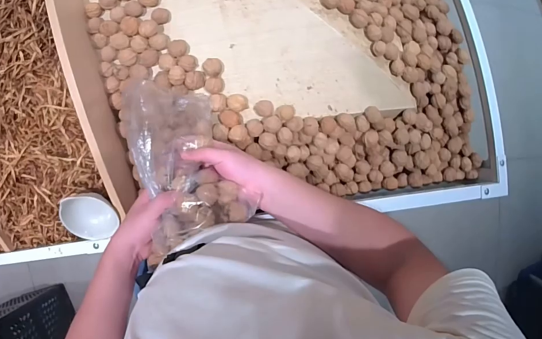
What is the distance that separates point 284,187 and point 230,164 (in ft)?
0.265

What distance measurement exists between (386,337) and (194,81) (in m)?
0.481

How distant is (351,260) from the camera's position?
0.430 metres

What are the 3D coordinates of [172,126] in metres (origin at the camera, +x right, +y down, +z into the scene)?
(-0.156, -0.072, 0.550)

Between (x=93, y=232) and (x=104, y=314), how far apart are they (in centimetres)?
21.0

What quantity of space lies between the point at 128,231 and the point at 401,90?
1.767 ft

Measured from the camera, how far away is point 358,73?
0.608 meters

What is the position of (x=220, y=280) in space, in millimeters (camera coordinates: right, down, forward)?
(-47, 106, 324)

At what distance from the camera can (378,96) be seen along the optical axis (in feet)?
2.053

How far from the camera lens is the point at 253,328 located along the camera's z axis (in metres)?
0.263

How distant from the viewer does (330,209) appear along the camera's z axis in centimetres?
46.5

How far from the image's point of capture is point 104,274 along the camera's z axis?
0.428 meters

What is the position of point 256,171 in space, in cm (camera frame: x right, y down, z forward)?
(-2.1, 0.3, 49.6)

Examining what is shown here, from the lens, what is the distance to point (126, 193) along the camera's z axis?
557 mm

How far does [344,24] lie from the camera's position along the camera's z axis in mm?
580

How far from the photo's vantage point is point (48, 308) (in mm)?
1199
